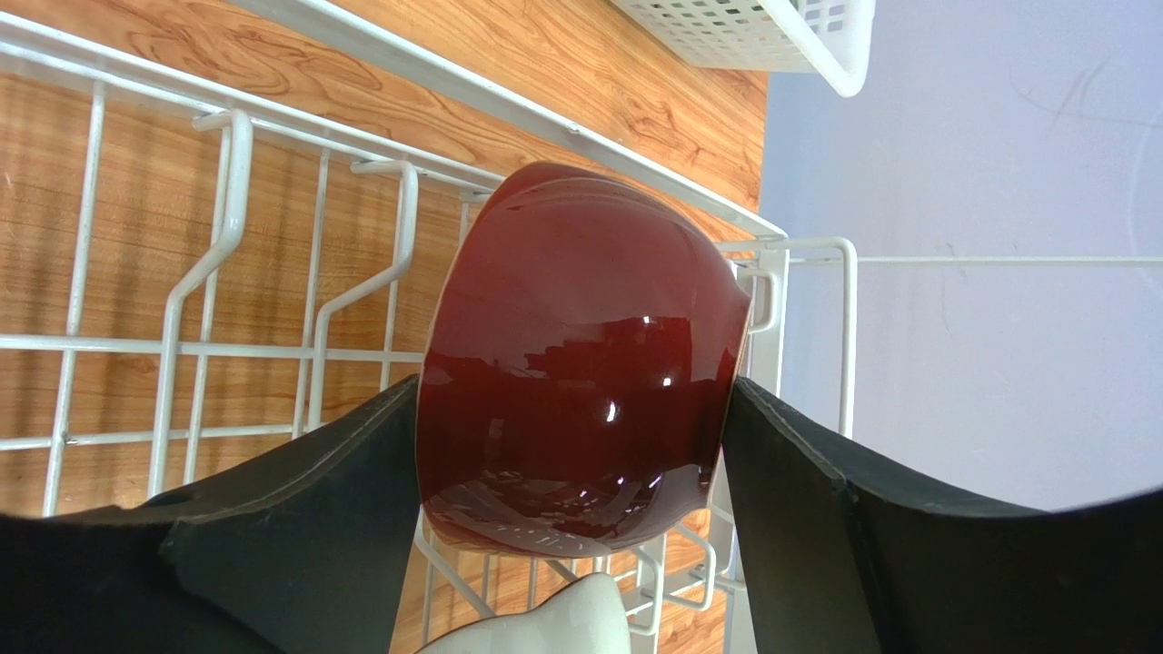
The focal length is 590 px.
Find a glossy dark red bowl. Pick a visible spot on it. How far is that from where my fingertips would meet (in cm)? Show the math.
Where the fingertips would meet: pixel (571, 392), depth ≈ 14.9 cm
Glossy dark red bowl: pixel (591, 321), depth ≈ 12.5 cm
Ahead = object depth - fingertip depth = 12.5 - 14.9 = -2.4 cm
Right of the fingertips ≈ 0.4 cm
Down from the fingertips ≈ -1.8 cm
Straight-line distance = sqrt(ahead^2 + right^2 + down^2) = sqrt((-2.4)^2 + 0.4^2 + (-1.8)^2) = 3.0 cm
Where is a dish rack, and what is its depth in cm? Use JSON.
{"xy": [46, 55], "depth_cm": 12.5}
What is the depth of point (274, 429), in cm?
19.2
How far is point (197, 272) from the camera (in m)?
0.123
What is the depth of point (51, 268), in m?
0.162
